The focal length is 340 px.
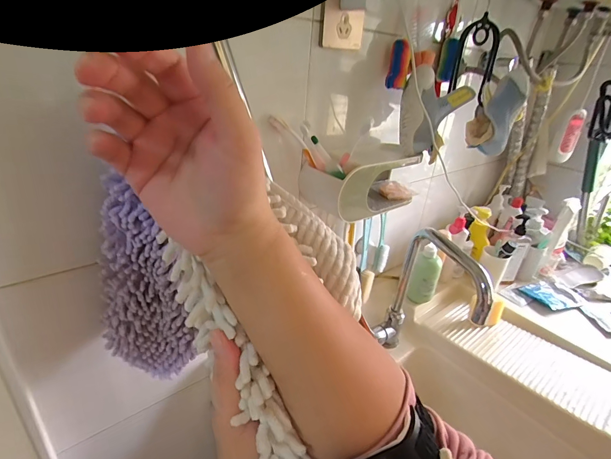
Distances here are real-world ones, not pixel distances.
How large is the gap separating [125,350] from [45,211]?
206 millimetres

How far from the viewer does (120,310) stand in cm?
41.5

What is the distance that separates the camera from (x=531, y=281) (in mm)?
1020

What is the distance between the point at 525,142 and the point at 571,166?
0.15 meters

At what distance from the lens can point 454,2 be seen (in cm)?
64.8

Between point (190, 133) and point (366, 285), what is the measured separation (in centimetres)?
61.9

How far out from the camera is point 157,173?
0.20m

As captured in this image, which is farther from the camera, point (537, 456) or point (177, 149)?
point (537, 456)

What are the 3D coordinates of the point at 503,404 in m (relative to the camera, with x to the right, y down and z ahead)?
(0.408, 0.360, 0.695)

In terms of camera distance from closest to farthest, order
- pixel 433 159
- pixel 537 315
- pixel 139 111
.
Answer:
pixel 139 111 → pixel 433 159 → pixel 537 315

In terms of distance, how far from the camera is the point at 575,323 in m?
0.84

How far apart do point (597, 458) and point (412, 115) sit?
26.40 inches

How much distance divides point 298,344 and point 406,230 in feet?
2.59

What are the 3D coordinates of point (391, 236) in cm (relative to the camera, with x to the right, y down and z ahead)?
(23.5, 1.8, 92.7)

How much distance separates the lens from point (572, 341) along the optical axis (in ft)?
2.57

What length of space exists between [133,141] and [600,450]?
2.726 feet

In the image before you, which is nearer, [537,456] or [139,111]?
[139,111]

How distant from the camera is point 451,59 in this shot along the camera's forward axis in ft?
2.29

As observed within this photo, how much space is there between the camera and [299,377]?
20.4 centimetres

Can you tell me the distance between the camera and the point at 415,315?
2.760ft

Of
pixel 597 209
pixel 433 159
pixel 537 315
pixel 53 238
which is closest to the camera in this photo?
pixel 53 238

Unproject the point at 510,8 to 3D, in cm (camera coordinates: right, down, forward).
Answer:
(49.9, -53.5, 82.1)

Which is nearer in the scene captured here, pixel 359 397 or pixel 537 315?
pixel 359 397
